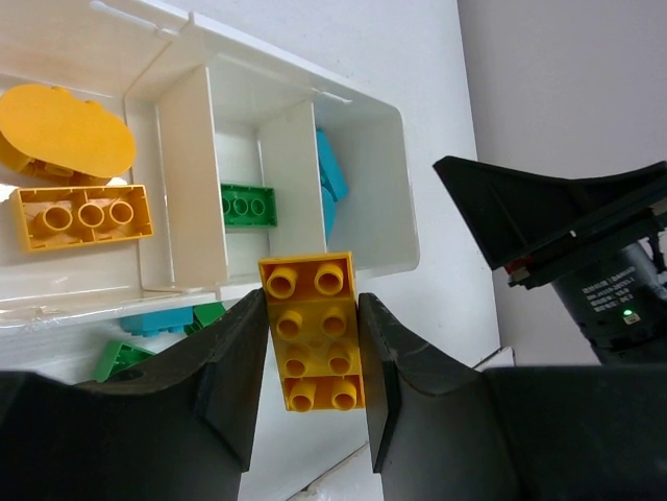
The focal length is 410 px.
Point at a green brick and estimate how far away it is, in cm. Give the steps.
Pixel: (248, 206)
Edge pixels: (249, 186), (249, 228)
Apparent size = 228 - 186 = 42 px
Physical size ≈ 3.2 cm
Depth = focal length * physical size / apparent size = 410 * 3.2 / 42 = 31.2 cm
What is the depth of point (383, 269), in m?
0.302
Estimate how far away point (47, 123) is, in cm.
19.9
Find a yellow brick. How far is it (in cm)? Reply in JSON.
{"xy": [83, 214], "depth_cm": 22.0}
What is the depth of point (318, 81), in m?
0.276
